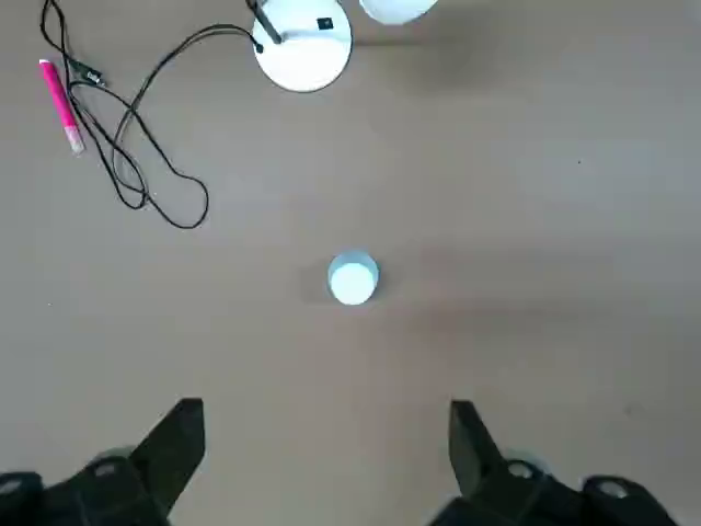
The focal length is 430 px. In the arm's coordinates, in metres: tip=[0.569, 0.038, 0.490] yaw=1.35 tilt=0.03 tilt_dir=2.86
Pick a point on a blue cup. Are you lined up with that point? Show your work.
Blue cup: pixel (352, 277)
Spot straight below the gripper: (350, 277)
Offset right in the picture ~ 0.002 m
Offset up in the picture ~ 0.000 m
Picture right, in the arm's axes = (cos(yaw), sin(yaw)) = (cos(1.35), sin(1.35)) = (0.219, 0.976)
Picture up, in the arm's axes = (-sin(yaw), cos(yaw)) = (-0.976, 0.219)
Move = offset right * picture right + offset up * picture up = 0.002 * (0.219, 0.976) + 0.000 * (-0.976, 0.219) = (0.000, 0.002) m
Goal = tip + move = (0.569, 0.038) + (0.000, 0.002) = (0.569, 0.040) m
Distance to move = sqrt(0.000**2 + 0.002**2) = 0.002 m
Lined up (within 0.02 m)? 0.002 < 0.02, so yes
